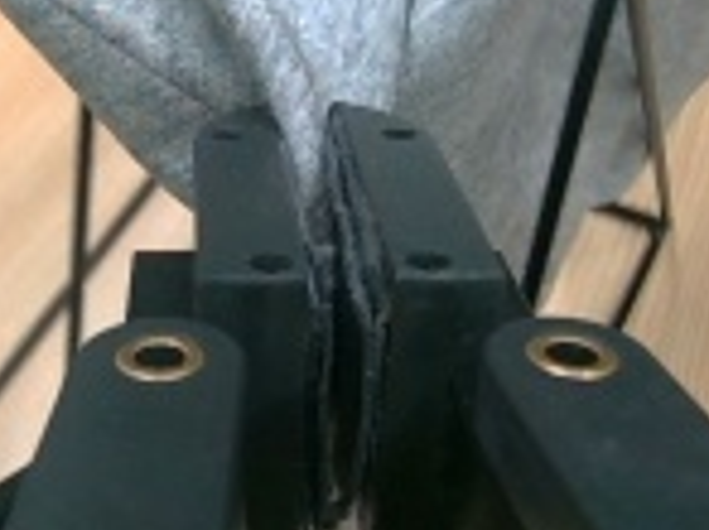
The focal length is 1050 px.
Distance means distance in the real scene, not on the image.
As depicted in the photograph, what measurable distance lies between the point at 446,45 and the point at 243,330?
7.4 centimetres

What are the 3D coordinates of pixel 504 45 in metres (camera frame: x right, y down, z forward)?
(0.022, -0.034, 0.162)

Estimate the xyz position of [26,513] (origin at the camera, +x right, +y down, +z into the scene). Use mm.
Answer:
(-19, 15, 61)

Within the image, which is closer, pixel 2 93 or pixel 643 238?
pixel 643 238

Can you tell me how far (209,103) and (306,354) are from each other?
0.05 meters

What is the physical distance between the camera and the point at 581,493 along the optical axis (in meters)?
0.07

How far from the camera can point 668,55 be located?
0.624ft

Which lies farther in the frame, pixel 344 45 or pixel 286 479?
pixel 344 45

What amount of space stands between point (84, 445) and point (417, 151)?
0.173 ft

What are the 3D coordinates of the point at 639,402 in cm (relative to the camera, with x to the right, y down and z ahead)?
(1.9, 0.9, 7.4)

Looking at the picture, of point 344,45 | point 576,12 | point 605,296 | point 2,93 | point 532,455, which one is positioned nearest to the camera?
point 532,455

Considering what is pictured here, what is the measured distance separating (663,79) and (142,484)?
15.2cm

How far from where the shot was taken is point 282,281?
8.6 centimetres

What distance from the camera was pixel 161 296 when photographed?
0.10 m

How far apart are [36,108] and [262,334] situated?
1.060 ft

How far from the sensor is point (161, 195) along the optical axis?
35.5 cm

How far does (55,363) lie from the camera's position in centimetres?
32.0

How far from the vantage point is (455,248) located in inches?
3.54

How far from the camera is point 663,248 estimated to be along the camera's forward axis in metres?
0.34

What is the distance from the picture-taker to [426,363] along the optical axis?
87 millimetres

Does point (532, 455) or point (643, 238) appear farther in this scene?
point (643, 238)

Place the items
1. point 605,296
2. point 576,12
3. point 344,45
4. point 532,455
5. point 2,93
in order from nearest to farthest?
1. point 532,455
2. point 344,45
3. point 576,12
4. point 605,296
5. point 2,93
